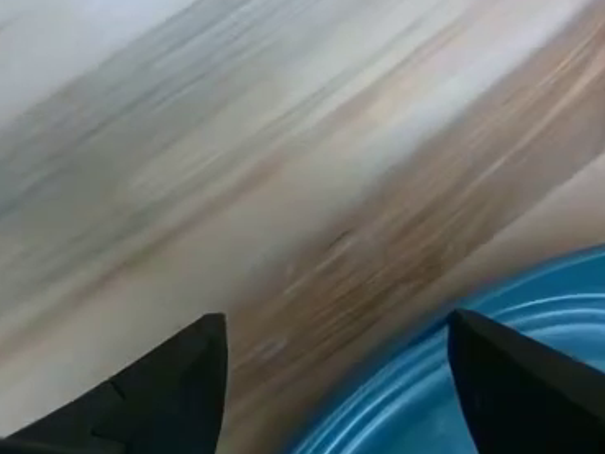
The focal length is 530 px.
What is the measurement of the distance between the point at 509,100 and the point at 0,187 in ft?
0.401

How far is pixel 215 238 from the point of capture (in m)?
0.123

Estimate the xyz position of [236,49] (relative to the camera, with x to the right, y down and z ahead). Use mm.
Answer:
(-14, -38, 115)

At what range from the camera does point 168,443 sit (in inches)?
2.72

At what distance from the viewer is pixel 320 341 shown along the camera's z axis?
0.138 meters

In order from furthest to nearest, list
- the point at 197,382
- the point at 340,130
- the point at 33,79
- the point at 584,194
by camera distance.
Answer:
the point at 584,194 > the point at 340,130 > the point at 33,79 > the point at 197,382

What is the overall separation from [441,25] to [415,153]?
0.031 m

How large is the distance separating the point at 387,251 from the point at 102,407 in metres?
0.088

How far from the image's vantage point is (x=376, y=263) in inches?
5.43

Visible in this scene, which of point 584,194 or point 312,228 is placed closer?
point 312,228

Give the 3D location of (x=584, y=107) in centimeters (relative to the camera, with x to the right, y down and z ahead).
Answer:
(7.7, -3.3, 14.8)

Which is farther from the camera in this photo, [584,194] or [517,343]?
[584,194]

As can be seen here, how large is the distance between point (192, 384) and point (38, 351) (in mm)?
57

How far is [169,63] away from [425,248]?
0.078m

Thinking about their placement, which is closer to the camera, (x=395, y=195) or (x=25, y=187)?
(x=25, y=187)

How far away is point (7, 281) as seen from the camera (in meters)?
0.111

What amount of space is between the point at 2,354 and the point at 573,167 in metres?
0.154

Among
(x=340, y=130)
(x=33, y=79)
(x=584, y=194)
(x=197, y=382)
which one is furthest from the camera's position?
(x=584, y=194)

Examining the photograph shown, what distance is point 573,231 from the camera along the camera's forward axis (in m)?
0.156

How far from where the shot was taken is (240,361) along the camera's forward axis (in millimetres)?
131

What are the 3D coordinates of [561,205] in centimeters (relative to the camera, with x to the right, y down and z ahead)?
(7.4, -0.6, 15.3)

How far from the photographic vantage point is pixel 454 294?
14.7cm

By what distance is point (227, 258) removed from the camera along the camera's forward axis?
12.5 centimetres
